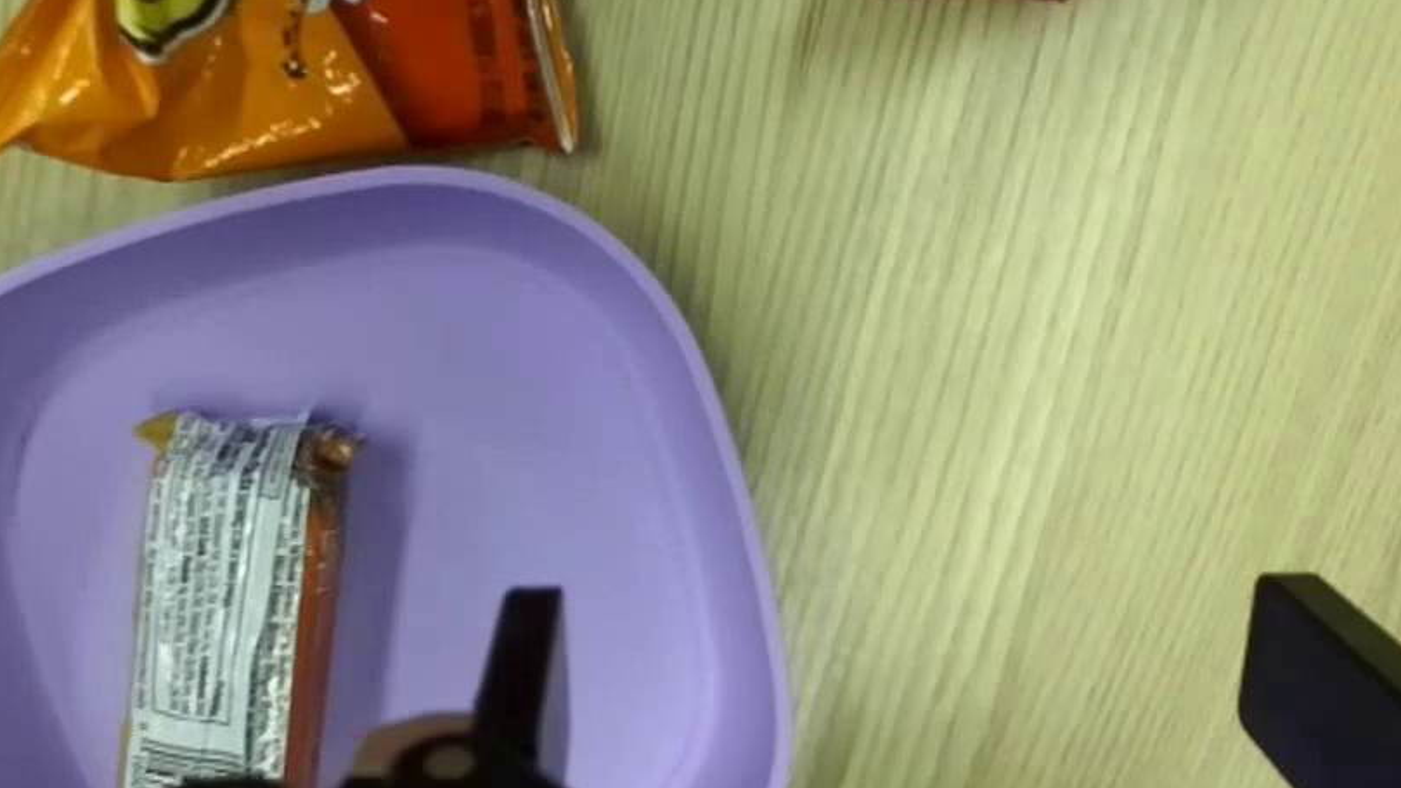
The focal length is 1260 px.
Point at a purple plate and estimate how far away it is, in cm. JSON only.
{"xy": [537, 331], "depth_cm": 28.5}
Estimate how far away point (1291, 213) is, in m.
0.283
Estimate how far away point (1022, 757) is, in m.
0.307
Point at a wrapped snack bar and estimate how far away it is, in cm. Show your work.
Location: (224, 607)
Opposite edges: (135, 611), (334, 621)
Apparent span = sqrt((334 - 135)^2 + (621 - 611)^2) = 199 px
Physical span ≈ 4.1 cm
Depth = focal length * physical span / apparent span = 1260 * 4.1 / 199 = 26.0 cm
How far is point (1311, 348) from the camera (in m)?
0.289
